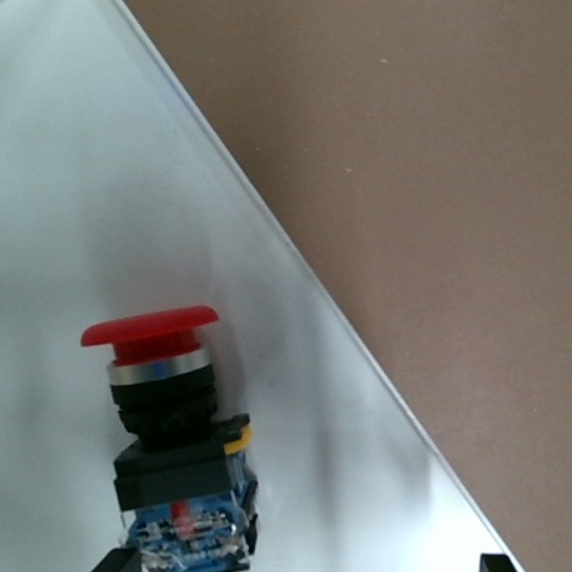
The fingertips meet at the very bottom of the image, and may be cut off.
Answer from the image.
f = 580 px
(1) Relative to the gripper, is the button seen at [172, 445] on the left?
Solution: Yes
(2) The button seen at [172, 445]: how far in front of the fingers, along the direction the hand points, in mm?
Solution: About 7 millimeters, forward only.
